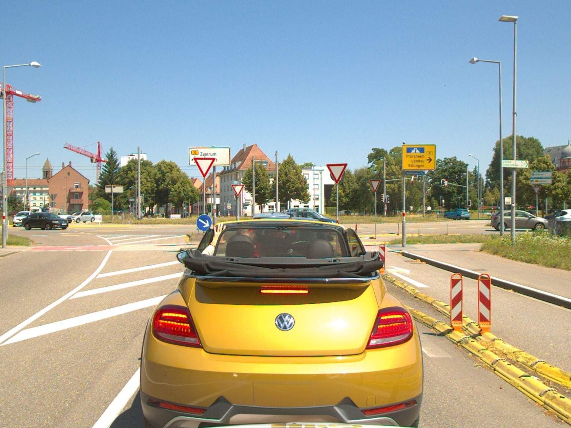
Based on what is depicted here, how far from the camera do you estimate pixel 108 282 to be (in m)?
13.0

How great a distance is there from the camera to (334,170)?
2159 centimetres

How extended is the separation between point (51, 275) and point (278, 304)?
12940 mm

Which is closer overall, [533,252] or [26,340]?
[26,340]

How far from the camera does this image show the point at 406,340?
352 centimetres

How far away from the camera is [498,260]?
55.6 feet

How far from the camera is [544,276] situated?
12953mm

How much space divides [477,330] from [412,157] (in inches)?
748

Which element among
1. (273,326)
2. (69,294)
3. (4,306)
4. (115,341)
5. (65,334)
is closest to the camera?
(273,326)

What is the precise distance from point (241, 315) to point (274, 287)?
0.25 meters

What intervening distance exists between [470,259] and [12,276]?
514 inches

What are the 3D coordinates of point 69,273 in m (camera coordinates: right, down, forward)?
(-5.76, 1.52, 15.38)

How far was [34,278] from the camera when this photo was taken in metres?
14.4

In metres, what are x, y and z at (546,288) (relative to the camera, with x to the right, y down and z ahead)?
(5.07, 1.37, 11.19)

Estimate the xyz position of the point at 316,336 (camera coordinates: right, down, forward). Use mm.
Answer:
(169, 654, 3225)

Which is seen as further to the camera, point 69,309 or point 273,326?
point 69,309

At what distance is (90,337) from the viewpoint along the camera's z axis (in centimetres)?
709

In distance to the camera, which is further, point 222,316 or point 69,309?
point 69,309

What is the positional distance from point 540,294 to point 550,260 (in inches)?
196

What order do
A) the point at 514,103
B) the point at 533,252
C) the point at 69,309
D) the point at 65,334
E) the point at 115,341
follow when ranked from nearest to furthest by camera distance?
the point at 115,341
the point at 65,334
the point at 69,309
the point at 533,252
the point at 514,103

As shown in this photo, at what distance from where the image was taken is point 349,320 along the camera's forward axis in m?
3.32

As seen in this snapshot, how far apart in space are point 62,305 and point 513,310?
24.5 feet

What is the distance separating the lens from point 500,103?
32866mm
